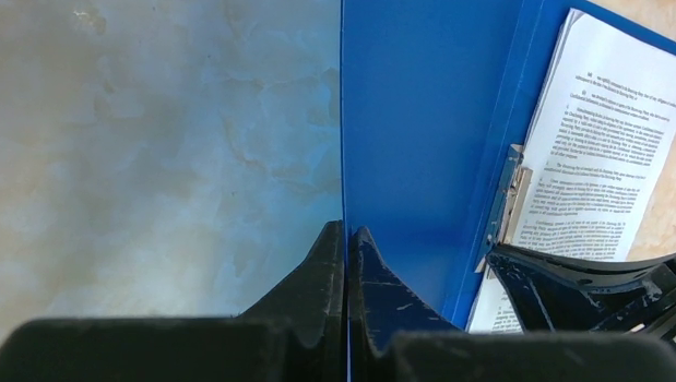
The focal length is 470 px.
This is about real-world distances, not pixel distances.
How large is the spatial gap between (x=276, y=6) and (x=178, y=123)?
0.223 feet

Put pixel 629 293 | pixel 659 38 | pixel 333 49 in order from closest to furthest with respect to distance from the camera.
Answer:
pixel 333 49 → pixel 629 293 → pixel 659 38

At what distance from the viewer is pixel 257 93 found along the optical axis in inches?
8.58

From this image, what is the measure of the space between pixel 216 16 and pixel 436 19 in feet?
0.409

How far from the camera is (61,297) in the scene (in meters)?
0.204

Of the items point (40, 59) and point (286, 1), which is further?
point (286, 1)

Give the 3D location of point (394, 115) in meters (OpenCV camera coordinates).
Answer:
(0.032, -0.043, 0.267)

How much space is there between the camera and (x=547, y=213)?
37.8 centimetres

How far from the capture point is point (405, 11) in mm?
247

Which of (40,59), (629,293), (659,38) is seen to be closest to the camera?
(40,59)

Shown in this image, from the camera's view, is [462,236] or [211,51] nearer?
[211,51]

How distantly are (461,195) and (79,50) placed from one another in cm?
23.9

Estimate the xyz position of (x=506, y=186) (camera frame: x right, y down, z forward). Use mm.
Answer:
(120, -4, 336)

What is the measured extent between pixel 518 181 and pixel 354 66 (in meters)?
0.167

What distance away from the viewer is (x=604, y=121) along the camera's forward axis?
378mm

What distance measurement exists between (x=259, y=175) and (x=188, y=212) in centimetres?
3.8

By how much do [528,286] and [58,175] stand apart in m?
0.280

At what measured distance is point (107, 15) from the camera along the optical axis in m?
0.176

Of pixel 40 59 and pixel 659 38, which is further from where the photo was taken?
pixel 659 38

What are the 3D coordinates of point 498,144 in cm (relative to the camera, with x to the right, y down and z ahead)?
(11.1, -3.2, 32.4)

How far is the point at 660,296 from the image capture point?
24.0cm

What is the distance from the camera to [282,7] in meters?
0.210

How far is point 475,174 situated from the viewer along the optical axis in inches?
12.67
